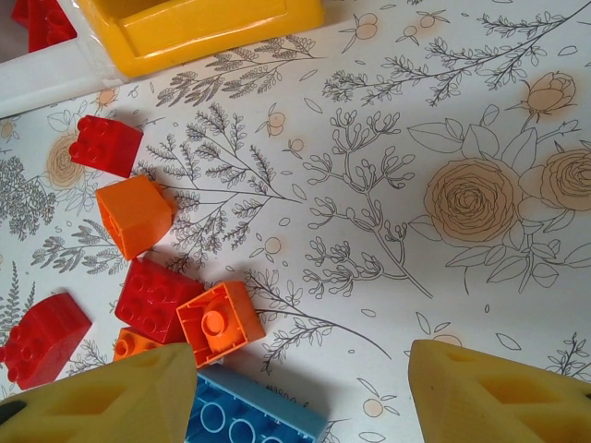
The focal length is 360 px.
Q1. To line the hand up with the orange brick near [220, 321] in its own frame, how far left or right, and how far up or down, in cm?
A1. Move 3.9 centimeters left and 4.6 centimeters down.

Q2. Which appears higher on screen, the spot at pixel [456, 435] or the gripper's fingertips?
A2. The gripper's fingertips are higher in the picture.

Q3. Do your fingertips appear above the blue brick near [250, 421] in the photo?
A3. Yes.

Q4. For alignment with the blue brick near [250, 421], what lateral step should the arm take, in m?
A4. That's 0.022 meters left.

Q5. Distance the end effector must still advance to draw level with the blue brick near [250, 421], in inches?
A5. 1.4 inches in the pointing direction.

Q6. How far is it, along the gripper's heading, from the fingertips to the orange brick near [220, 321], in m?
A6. Something like 0.069 meters.

